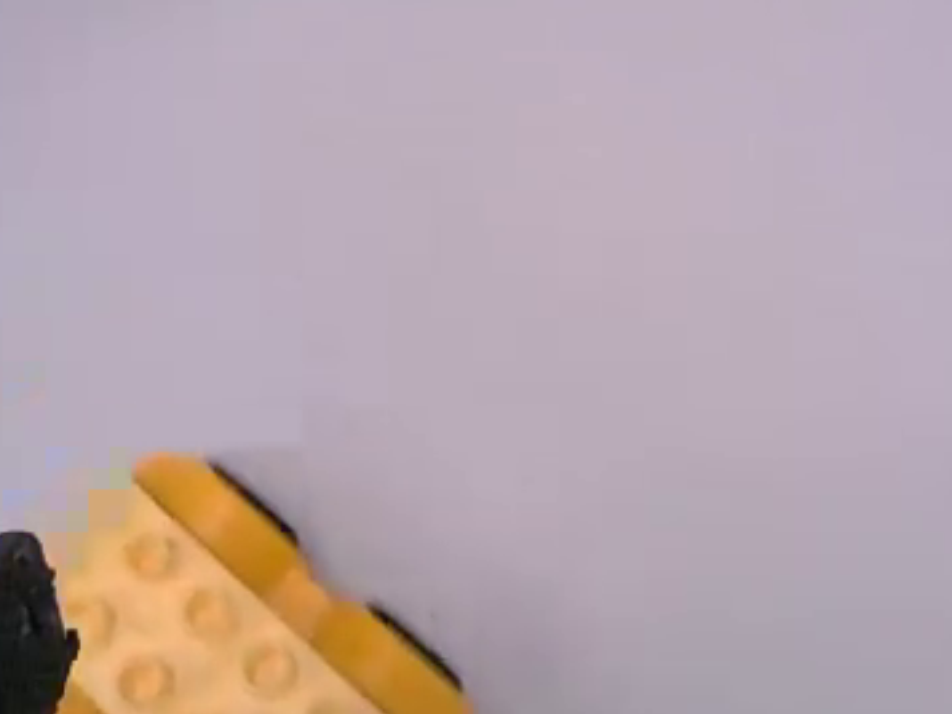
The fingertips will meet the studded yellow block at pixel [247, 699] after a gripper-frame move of 6 cm left, 9 cm down and 6 cm forward.
